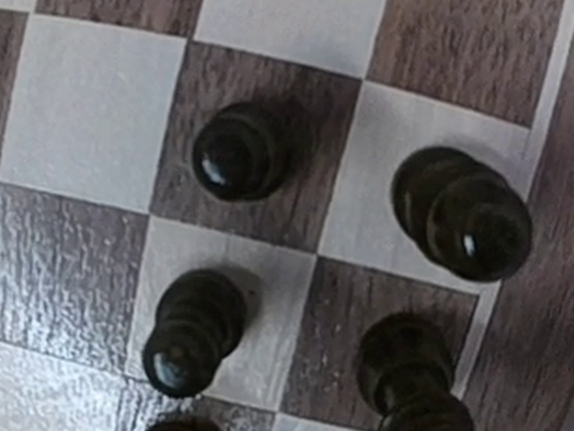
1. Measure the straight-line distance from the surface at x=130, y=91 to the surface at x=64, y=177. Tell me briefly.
Looks like 1.9 cm.
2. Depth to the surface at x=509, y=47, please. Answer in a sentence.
I'd estimate 10.1 cm.
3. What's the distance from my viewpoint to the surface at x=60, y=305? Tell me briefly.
Close to 11.1 cm.
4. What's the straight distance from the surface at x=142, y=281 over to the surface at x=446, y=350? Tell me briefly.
approx 5.5 cm
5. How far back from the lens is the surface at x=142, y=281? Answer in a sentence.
The surface at x=142, y=281 sits about 10.9 cm away.
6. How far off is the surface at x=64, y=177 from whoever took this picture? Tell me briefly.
Around 10.7 cm.
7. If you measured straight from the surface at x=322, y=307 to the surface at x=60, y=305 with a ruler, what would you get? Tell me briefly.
About 4.8 cm.
